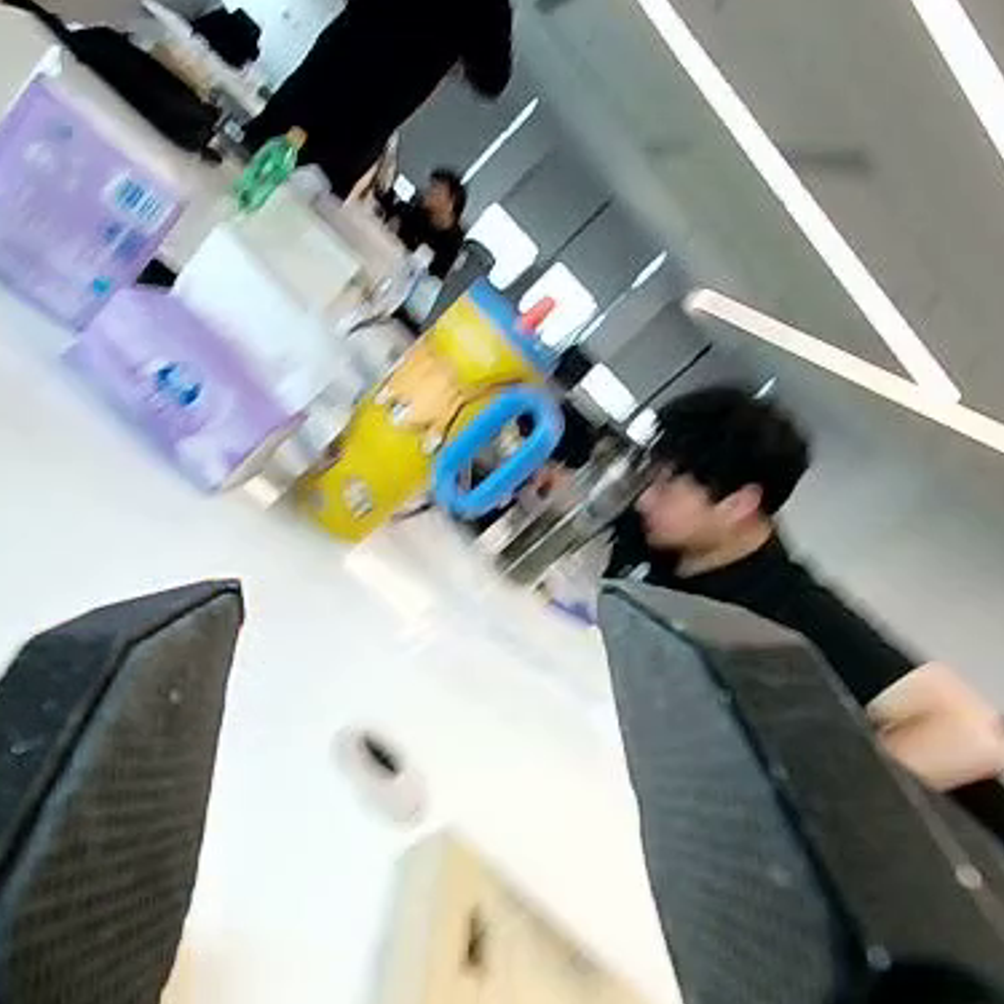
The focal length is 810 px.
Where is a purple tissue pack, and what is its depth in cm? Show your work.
Position in the image: (62, 215)
Edges: (7, 281), (112, 142)
Size in pixels = √((112 - 7)² + (281 - 142)²) = 174 px
Real size ≈ 10.5 cm
Distance = focal length · real size / size in pixels = 810 · 10.5 / 174 = 48.9 cm
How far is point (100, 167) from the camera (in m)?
0.459
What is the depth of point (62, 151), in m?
0.451
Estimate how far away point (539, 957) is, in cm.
33.6
